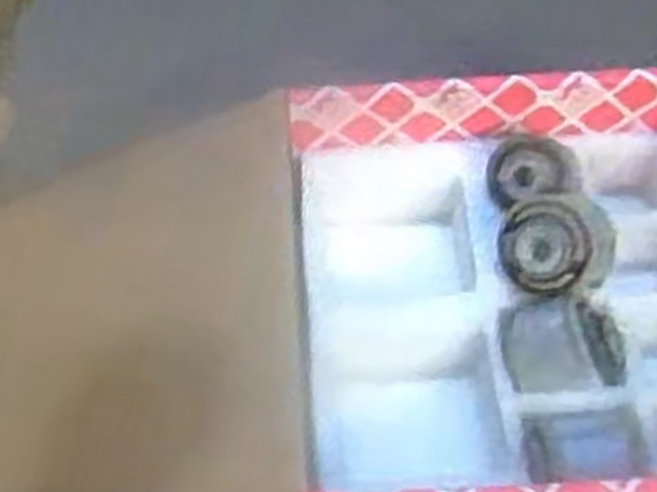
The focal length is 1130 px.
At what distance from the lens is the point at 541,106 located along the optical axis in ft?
1.984

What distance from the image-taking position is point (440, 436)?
0.560 m

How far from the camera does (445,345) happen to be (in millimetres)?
565

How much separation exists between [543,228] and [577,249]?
0.74 inches

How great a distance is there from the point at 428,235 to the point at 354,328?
8.4 cm

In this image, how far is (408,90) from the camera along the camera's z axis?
0.594 metres

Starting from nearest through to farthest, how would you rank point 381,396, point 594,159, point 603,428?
point 603,428, point 381,396, point 594,159

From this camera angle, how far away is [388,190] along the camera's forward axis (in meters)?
0.634

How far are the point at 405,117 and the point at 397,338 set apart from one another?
11.9 centimetres

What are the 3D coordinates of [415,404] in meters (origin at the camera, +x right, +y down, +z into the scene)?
(0.044, 0.079, 0.566)

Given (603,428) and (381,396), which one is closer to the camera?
(603,428)

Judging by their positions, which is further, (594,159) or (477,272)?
(594,159)

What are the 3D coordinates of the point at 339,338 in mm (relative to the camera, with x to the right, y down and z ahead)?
(6, 47, 573)

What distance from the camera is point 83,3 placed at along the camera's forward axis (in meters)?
1.246

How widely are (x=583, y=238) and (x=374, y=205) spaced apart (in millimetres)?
144

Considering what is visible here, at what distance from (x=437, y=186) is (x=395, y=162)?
0.087ft

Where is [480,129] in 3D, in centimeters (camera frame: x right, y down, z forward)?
(8.3, -6.3, 61.6)

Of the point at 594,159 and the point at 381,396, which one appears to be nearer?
the point at 381,396

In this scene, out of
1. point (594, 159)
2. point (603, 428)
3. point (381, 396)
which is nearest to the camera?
point (603, 428)

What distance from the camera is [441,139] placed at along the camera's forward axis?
62.0cm

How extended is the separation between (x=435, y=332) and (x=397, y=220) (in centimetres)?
9.1

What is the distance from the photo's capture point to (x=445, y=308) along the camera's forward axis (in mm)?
564

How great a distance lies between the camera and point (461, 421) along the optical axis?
561 millimetres
